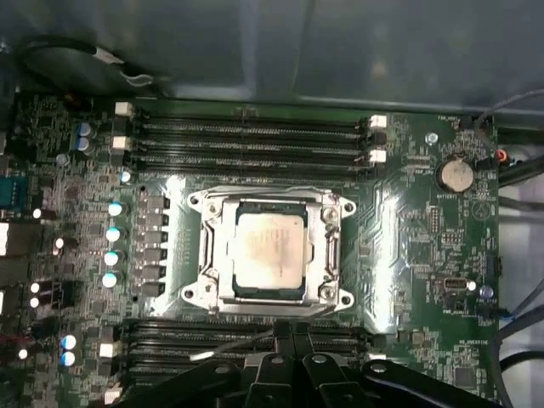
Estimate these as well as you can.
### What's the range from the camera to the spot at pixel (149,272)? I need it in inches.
It's roughly 7.6in from the lens.

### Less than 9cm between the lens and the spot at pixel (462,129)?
Nope

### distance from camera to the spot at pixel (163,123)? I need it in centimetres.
Somewhere near 20.4cm.

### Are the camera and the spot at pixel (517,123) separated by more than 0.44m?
Nope

